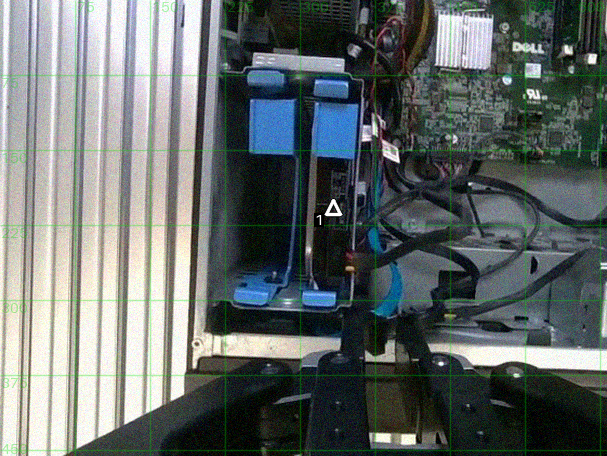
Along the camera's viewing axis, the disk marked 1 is 21 centimetres out.
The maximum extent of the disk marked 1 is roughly 6 centimetres.
